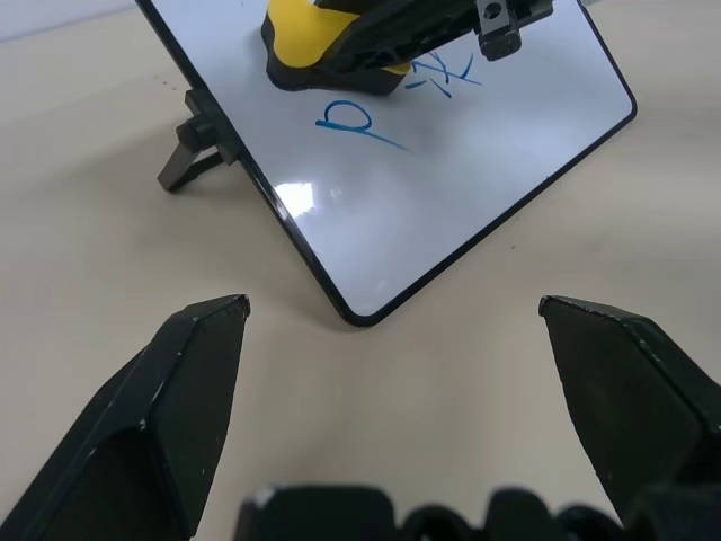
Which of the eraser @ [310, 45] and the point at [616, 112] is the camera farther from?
the point at [616, 112]

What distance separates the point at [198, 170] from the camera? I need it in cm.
about 24.6 centimetres

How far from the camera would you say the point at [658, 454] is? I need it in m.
about 0.065 metres

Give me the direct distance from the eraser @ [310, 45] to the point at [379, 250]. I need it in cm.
about 9.6 centimetres

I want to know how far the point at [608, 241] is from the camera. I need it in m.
about 0.246 metres

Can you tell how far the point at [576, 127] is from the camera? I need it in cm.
about 28.5 centimetres

